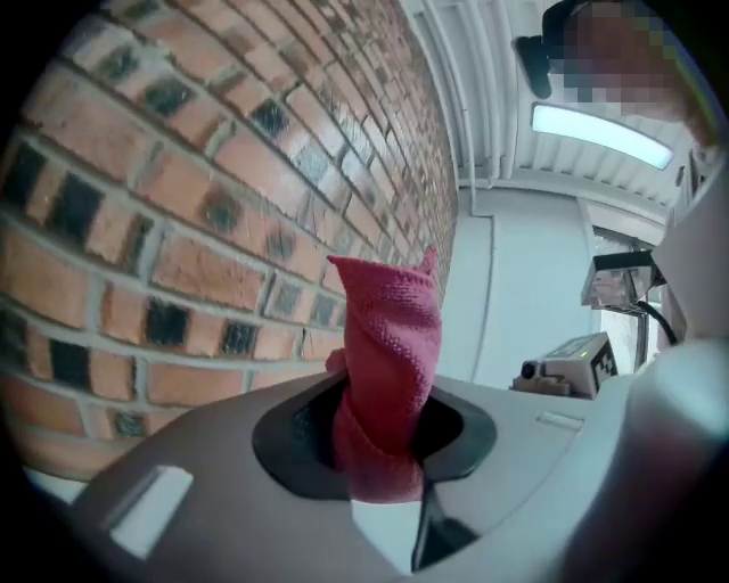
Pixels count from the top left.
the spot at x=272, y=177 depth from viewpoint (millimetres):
164
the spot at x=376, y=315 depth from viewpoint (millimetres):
70
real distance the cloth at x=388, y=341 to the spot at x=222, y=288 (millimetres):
177
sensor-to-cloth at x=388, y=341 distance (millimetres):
65
